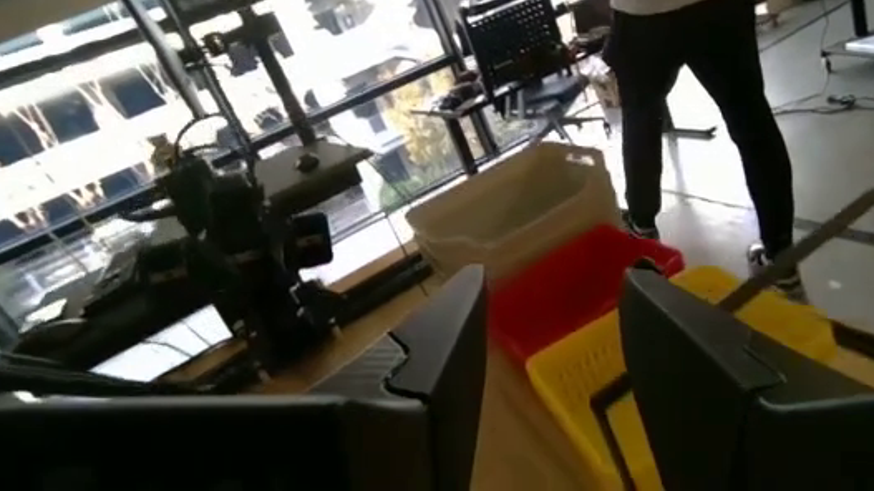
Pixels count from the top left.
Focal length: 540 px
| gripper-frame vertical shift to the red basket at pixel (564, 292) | Down: 0.208m. |
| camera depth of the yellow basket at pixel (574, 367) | 0.352m. |
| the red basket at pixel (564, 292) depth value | 0.506m. |
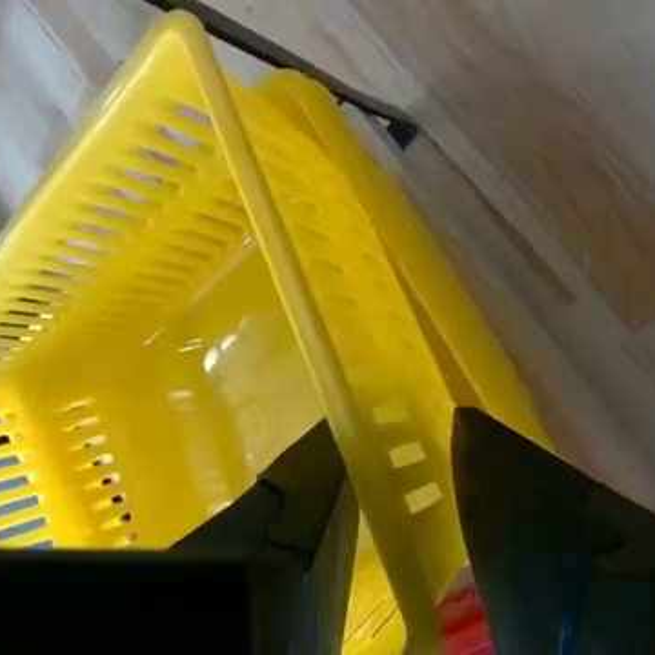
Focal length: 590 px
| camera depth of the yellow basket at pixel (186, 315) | 0.234m. |
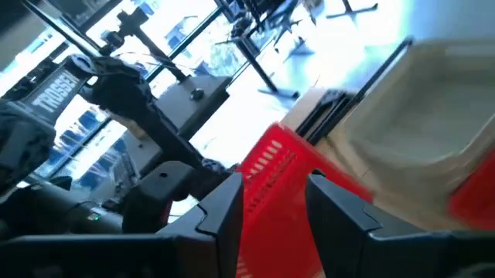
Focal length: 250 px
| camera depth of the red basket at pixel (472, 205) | 0.280m. |
